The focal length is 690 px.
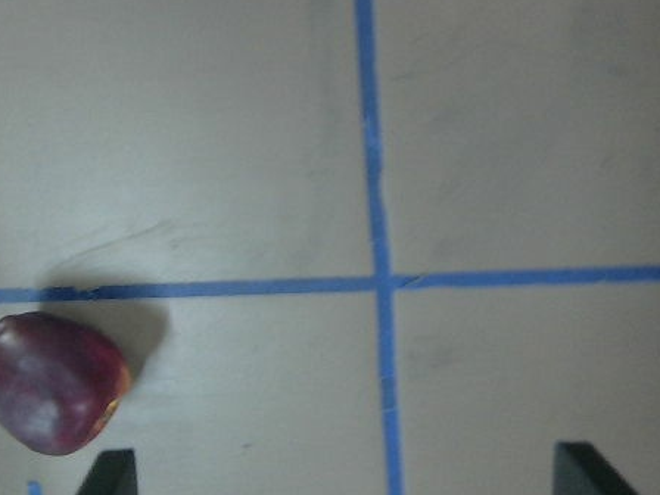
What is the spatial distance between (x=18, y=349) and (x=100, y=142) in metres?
0.13

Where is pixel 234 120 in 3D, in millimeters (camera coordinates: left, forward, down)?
(54, 382, -72)

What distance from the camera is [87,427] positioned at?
39.2cm

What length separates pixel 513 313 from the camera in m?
0.41

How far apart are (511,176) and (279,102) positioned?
0.441ft

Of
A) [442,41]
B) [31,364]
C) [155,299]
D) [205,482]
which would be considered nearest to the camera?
[442,41]

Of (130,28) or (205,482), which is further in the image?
(205,482)

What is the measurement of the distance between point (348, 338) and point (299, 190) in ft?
0.31

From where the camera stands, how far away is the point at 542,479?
0.44 meters

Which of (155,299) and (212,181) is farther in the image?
(155,299)

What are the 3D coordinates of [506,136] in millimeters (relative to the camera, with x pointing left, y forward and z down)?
(-95, 375, -60)

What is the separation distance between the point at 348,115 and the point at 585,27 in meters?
0.13

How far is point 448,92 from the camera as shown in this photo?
37.0cm

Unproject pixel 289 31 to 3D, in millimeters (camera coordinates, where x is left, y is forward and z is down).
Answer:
(22, 365, -117)

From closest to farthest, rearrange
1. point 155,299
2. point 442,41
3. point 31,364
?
point 442,41
point 31,364
point 155,299

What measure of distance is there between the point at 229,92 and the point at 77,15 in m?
0.10

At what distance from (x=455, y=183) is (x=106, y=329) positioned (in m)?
0.23

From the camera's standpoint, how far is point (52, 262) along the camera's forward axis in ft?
1.37

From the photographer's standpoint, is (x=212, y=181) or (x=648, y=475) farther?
(x=648, y=475)

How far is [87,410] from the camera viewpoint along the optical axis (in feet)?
1.27

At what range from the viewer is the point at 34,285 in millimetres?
424

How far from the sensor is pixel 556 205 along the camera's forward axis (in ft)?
1.26

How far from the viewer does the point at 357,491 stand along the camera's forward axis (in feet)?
1.48
